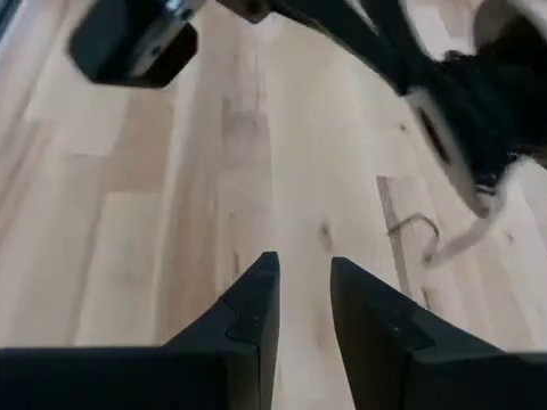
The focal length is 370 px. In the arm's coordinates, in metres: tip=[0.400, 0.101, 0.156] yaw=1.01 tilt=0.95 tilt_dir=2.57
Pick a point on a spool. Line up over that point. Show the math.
Spool: pixel (516, 97)
Going straight down, the gripper lands at: (282, 368)
Gap right in the picture ≈ 0.069 m
Gap up in the picture ≈ 0.052 m
Picture right, in the arm's axes = (cos(yaw), sin(yaw)) = (cos(1.01), sin(1.01)) = (0.532, 0.847)
Picture up, in the arm's axes = (-sin(yaw), cos(yaw)) = (-0.847, 0.532)
Move = gap right × picture right + gap up × picture up = 0.069 × (0.532, 0.847) + 0.052 × (-0.847, 0.532) = (-0.007, 0.086) m
Target = tip + move = (0.400, 0.101) + (-0.007, 0.086) = (0.393, 0.187) m
Distance to move = √((-0.007)² + 0.086²) = 0.086 m
Lined up to begin with (within 0.02 m)? 0.086 ≥ 0.02, so no
